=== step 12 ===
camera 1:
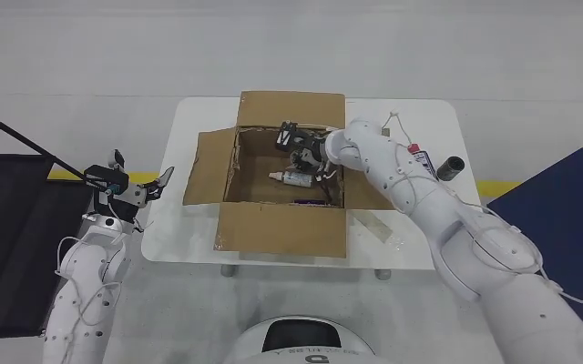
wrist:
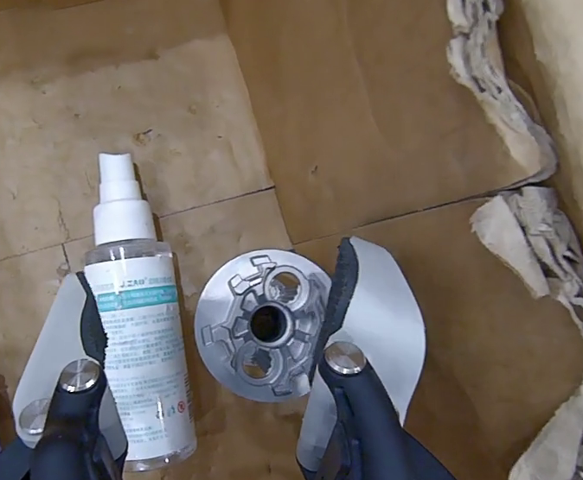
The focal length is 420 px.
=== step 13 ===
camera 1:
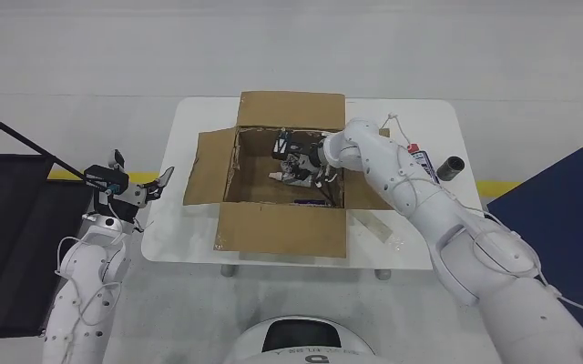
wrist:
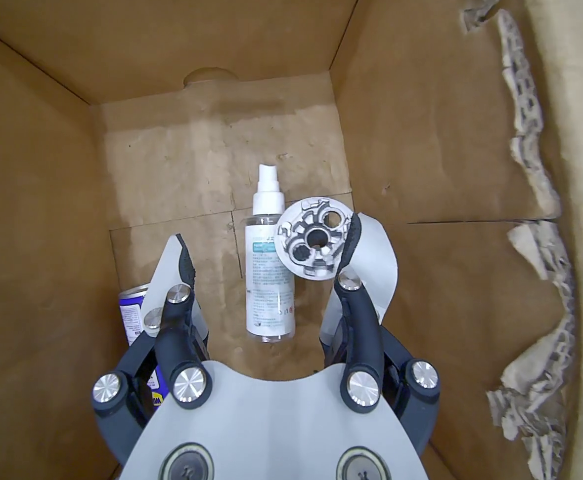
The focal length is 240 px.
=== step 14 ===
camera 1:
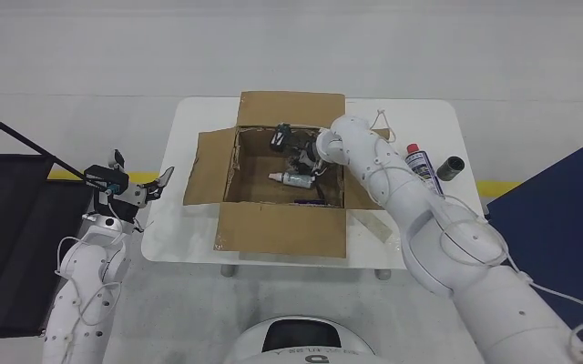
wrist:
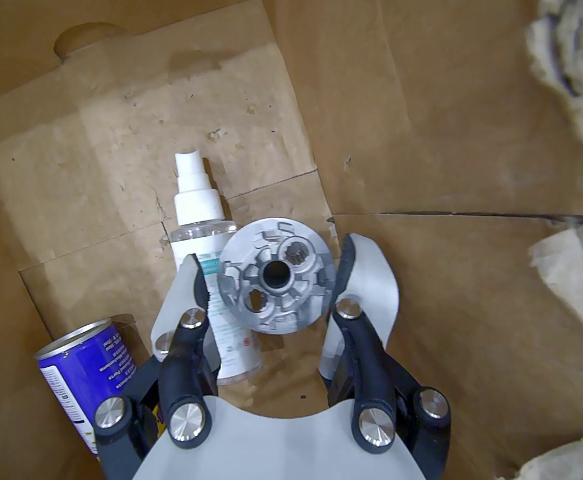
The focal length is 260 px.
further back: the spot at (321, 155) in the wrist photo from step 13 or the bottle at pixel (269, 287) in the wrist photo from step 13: The spot at (321, 155) in the wrist photo from step 13.
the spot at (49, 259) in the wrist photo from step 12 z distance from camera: 18.9 cm.
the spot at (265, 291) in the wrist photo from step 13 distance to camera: 17.5 cm.
